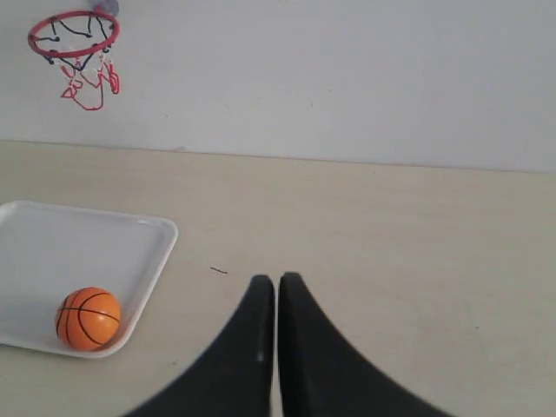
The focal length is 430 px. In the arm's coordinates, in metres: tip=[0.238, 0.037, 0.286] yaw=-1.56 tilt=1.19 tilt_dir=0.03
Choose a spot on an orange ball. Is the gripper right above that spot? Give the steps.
Orange ball: pixel (87, 318)
Spot straight below the gripper: below the picture
Gap right in the picture ≈ -0.176 m
Gap up in the picture ≈ 0.151 m
Picture right, in the arm's axes = (cos(yaw), sin(yaw)) = (cos(-1.56), sin(-1.56)) = (0.011, -1.000)
Picture up, in the arm's axes = (-sin(yaw), cos(yaw)) = (1.000, 0.011)
Move = gap right × picture right + gap up × picture up = -0.176 × (0.011, -1.000) + 0.151 × (1.000, 0.011) = (0.149, 0.178) m
New position = tip + move = (0.238, 0.037) + (0.149, 0.178) = (0.387, 0.215) m
Length of the move = √(0.149² + 0.178²) = 0.232 m
Lined up (within 0.02 m)? 0.232 ≥ 0.02, so no
